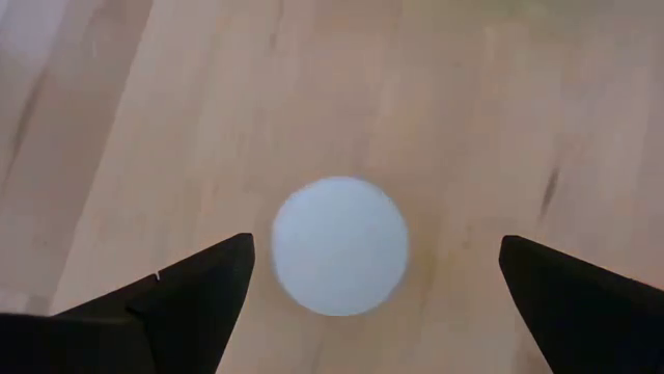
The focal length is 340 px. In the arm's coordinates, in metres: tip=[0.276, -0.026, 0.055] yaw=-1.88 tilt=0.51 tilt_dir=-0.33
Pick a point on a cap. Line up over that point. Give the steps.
Cap: pixel (340, 246)
Where the gripper would land: (366, 248)
Error right in the picture ≈ -0.009 m
Error up in the picture ≈ 0.000 m
Picture right, in the arm's axes = (cos(yaw), sin(yaw)) = (cos(-1.88), sin(-1.88)) = (-0.304, -0.953)
Picture up, in the arm's axes = (-sin(yaw), cos(yaw)) = (0.953, -0.304)
Move = error right × picture right + error up × picture up = -0.009 × (-0.304, -0.953) + 0.000 × (0.953, -0.304) = (0.003, 0.009) m
New position = tip + move = (0.276, -0.026) + (0.003, 0.009) = (0.279, -0.017) m
Distance to move = √(0.003² + 0.009²) = 0.009 m
Lined up already (within 0.02 m)? 0.009 < 0.02, so yes
